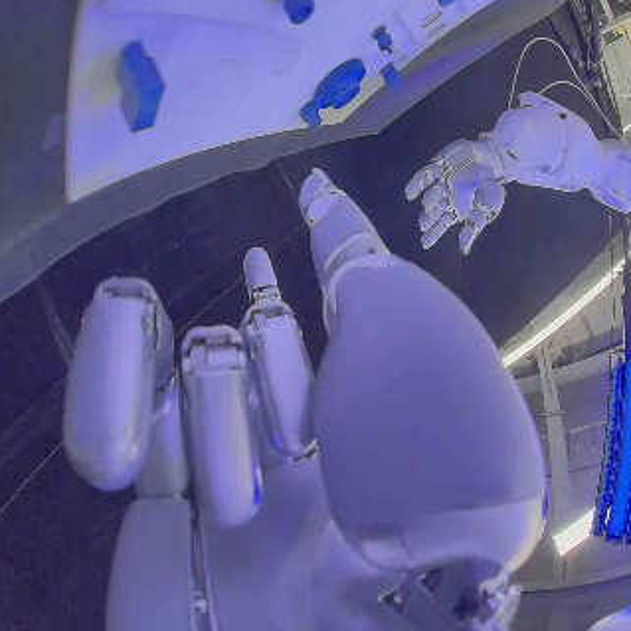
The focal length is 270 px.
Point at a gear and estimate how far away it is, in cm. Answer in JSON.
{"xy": [337, 88], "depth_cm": 23.5}
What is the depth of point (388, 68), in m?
0.295
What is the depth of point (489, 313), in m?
1.245
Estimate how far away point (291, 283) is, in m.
0.969
